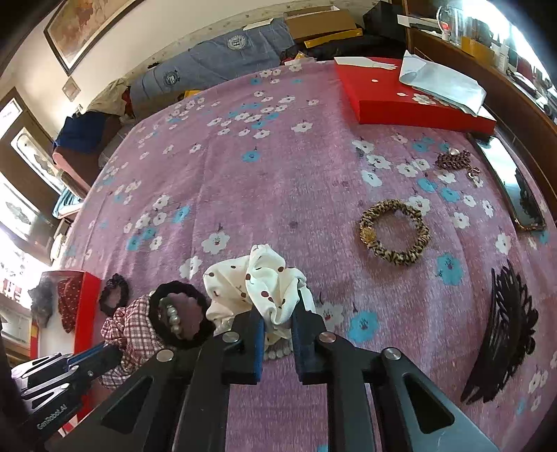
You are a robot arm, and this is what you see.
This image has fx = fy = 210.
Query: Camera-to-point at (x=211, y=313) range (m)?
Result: 0.132 metres.
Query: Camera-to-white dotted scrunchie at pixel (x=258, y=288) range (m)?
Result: 0.107 metres.
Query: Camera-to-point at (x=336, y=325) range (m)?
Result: 0.137 metres.
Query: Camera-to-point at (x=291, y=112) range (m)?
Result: 0.276 metres.
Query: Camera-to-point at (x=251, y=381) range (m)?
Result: 0.064 metres.
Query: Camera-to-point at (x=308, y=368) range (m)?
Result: 0.067 metres.
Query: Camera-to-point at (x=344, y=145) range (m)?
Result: 0.216 metres.
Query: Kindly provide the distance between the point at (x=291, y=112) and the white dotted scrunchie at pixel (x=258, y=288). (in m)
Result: 0.274 metres.
